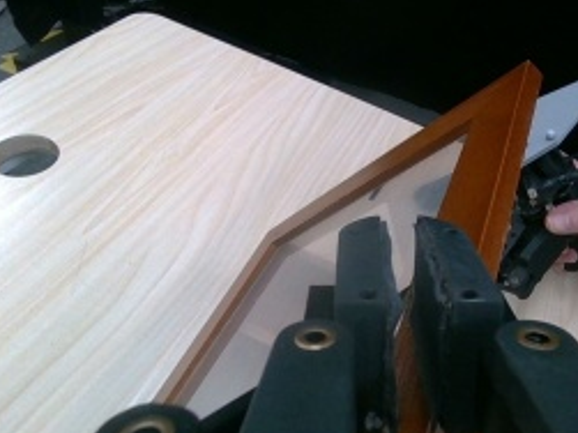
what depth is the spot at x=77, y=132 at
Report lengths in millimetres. 454
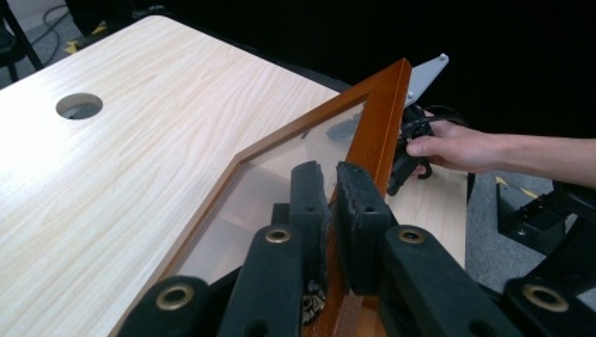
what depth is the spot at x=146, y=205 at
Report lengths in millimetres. 324
